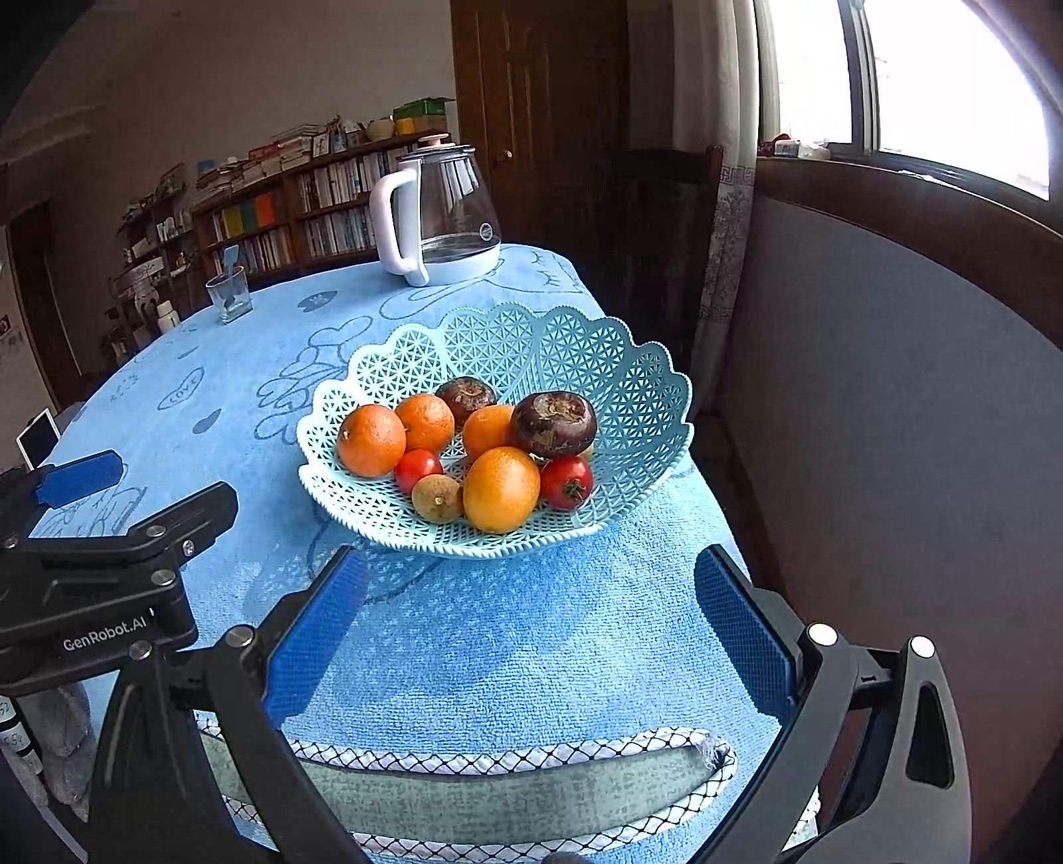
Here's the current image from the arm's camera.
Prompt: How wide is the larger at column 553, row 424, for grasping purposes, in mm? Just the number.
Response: 43

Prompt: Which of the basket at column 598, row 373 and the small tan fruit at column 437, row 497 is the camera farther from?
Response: basket

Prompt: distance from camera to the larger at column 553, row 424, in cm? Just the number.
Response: 19.5

